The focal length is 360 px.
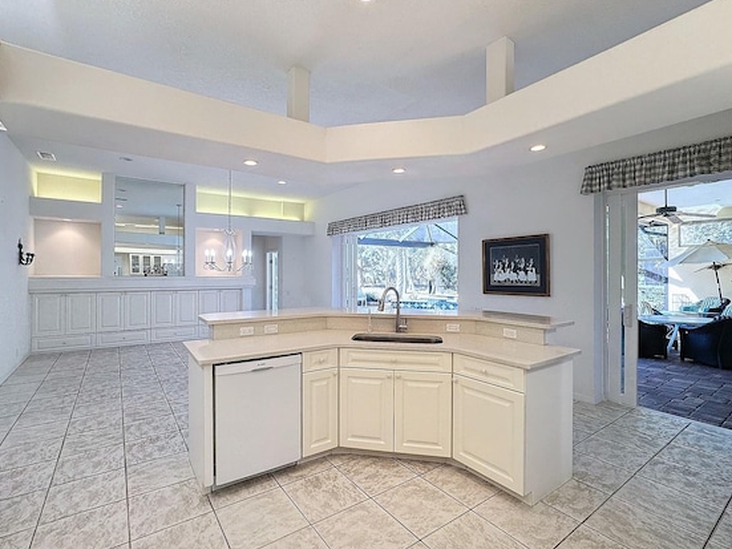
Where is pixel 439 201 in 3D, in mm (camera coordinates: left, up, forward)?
(-1040, 1059, 5282)

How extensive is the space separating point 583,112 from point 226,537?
10.0 feet

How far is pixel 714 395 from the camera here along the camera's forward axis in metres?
4.24

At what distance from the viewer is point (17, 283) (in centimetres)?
483

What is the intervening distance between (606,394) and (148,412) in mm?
4655

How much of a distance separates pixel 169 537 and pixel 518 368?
82.3 inches

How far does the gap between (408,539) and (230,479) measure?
3.68 feet

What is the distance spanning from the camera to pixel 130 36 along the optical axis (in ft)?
8.23

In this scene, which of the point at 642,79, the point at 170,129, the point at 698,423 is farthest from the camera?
the point at 698,423

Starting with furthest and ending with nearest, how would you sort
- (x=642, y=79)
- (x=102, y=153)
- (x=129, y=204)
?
(x=129, y=204) > (x=102, y=153) > (x=642, y=79)

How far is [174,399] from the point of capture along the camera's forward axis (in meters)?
3.81

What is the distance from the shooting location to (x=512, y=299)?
4.50m

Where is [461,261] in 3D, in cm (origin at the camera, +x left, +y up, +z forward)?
(-130, 19, 507)

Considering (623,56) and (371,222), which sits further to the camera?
(371,222)

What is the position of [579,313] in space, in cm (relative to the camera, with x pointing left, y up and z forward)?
(-222, -40, 391)

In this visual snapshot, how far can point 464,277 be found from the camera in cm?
503

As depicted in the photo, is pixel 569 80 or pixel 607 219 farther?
pixel 607 219

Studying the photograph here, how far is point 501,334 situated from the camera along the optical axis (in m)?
2.88

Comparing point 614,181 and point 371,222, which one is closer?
point 614,181

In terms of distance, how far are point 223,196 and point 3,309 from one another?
14.7 ft

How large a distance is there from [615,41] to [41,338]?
26.7ft

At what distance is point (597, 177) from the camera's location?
368 cm

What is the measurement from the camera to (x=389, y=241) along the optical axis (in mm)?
7910
